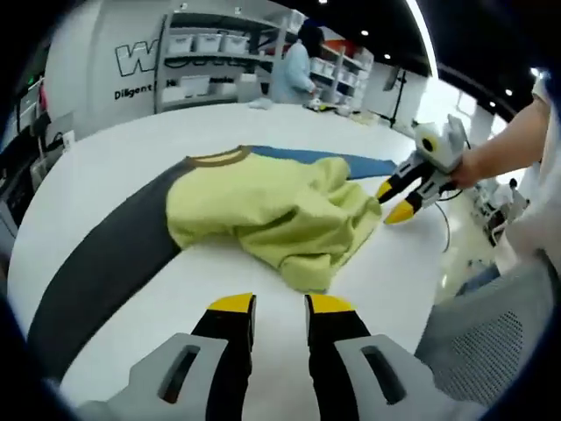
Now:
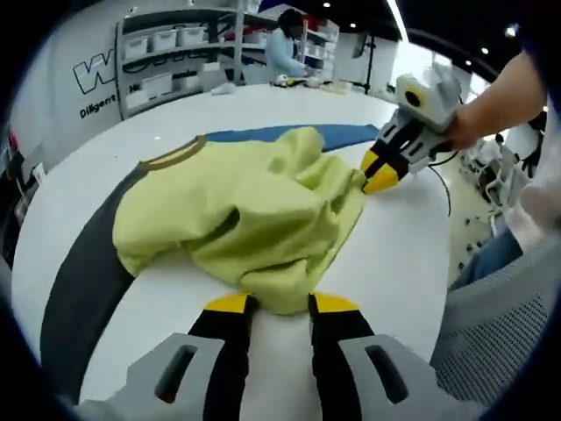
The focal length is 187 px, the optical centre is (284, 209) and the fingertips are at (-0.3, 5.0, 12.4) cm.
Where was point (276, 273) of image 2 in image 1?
[309, 259]
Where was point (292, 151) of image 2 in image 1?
[326, 176]
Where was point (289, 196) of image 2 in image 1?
[324, 208]
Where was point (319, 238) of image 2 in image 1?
[339, 242]
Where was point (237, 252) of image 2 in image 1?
[281, 241]
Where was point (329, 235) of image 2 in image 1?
[345, 242]
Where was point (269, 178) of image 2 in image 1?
[308, 193]
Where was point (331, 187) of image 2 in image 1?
[352, 208]
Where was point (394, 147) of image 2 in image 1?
[406, 182]
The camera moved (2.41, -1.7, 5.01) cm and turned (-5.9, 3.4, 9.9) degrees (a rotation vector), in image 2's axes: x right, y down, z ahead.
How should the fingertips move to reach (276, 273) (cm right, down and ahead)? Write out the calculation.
Same point in image 1: (309, 259)
Lens distortion: small
Corrected for the turn = (309, 259) rotated by (5.9, -3.4, -9.9) degrees = (304, 235)
Shift in y = 235 - 273 = -38 px
Pixels from centre = 235 - 209 = 26 px
Depth = (focal length * move down - pixels from centre * move ahead) / shift = (187 * (-1.7) - 26 * 5.01) / (-38) = (-317.9 - 130.26) / (-38) = -448.16 / (-38) = 11.8 cm
Right of the camera ≈ -0.6 cm
Down from the camera ≈ 4.2 cm
Offset = (right, down, depth) - fingertips = (-0.6, 4.2, 11.8) - (-0.3, 5.0, 12.4) = (-0.3, -0.8, -0.6) cm
Between the fingers? yes
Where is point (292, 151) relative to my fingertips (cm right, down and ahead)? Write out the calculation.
Same point in image 1: (326, 176)
Lens distortion: too large to triangulate
Estimated depth ≈ 21.2 cm
Right of the camera ≈ 0.9 cm
Down from the camera ≈ -6.9 cm
Offset = (right, down, depth) - fingertips = (0.9, -6.9, 21.2) - (-0.3, 5.0, 12.4) = (1.2, -11.9, 8.8) cm
Between the fingers? no
